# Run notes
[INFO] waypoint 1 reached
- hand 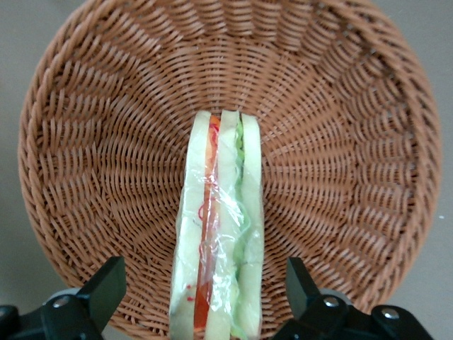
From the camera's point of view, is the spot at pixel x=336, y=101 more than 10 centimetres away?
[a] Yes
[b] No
a

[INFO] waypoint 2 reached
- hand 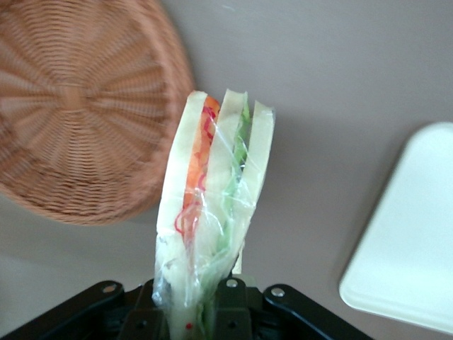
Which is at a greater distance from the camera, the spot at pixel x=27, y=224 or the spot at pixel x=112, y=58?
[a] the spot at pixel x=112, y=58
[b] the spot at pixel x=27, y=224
b

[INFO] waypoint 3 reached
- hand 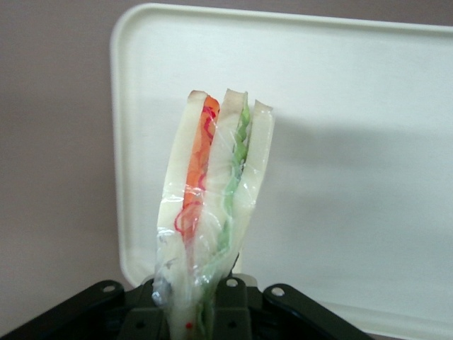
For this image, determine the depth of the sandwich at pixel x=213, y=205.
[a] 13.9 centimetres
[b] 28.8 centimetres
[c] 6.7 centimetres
a

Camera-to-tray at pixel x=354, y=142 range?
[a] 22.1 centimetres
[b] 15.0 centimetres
a

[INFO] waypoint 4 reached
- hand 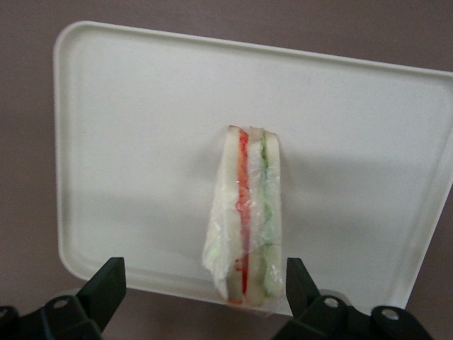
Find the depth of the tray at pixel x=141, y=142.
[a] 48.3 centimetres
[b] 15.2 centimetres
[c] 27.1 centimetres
c

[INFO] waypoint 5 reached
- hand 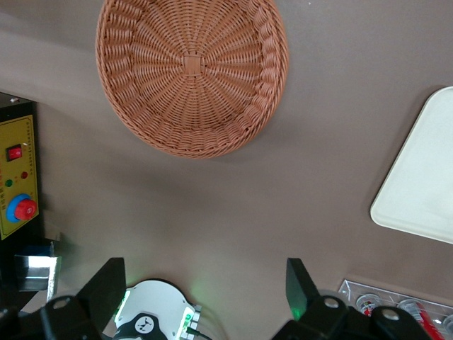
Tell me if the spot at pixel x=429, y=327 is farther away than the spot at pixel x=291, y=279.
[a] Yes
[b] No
a

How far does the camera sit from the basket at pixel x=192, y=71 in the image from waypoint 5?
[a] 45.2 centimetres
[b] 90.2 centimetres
a

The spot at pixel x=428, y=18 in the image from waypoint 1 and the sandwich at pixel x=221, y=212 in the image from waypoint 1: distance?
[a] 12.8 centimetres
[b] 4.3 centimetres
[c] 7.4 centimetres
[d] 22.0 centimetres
d

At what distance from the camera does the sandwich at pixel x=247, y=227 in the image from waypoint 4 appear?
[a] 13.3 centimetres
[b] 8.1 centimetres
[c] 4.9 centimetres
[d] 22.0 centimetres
d

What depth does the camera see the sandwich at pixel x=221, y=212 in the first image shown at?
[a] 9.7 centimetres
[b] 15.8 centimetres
b

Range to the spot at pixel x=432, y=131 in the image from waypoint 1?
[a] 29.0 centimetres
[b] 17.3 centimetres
b

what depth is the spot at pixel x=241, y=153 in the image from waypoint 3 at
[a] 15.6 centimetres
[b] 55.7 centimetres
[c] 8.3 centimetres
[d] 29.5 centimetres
a

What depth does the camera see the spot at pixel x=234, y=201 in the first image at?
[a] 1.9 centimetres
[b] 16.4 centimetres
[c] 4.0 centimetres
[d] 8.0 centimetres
b

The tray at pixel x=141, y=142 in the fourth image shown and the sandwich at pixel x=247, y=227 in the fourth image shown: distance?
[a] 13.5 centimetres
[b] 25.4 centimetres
a

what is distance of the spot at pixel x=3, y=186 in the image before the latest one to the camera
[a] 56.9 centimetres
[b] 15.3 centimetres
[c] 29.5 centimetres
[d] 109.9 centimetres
c

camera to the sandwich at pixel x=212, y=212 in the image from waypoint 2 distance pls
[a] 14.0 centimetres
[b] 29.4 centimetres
a

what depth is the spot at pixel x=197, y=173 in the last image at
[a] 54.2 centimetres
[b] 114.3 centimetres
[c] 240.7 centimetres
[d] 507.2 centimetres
a

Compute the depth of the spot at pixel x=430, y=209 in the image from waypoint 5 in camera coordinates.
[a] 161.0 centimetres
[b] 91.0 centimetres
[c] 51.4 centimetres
c

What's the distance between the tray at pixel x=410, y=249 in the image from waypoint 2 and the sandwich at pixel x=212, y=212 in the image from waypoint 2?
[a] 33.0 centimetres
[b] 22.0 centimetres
a

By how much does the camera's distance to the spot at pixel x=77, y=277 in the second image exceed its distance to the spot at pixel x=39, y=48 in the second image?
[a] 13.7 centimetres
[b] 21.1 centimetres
a

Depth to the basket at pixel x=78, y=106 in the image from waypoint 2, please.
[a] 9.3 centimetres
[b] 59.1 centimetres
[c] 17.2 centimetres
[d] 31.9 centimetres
d

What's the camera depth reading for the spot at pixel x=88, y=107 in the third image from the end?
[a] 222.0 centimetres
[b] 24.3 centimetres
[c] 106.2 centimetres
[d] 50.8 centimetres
b

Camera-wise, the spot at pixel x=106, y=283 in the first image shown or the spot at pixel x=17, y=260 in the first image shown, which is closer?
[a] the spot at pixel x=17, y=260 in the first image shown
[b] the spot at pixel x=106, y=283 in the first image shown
b

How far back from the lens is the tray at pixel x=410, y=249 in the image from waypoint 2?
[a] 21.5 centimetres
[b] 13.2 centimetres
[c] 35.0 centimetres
c

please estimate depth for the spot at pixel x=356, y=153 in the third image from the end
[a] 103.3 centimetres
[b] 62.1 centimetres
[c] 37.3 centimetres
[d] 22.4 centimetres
d

